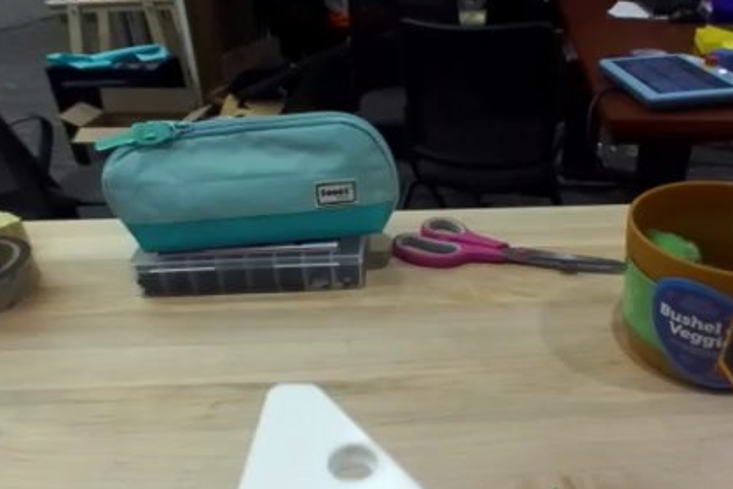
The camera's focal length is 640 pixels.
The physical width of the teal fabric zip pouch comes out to 11.3 centimetres.
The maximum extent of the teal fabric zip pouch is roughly 26.0 centimetres.
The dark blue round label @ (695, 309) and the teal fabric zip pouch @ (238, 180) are 38.7 centimetres apart.
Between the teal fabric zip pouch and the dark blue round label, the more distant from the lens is the teal fabric zip pouch.
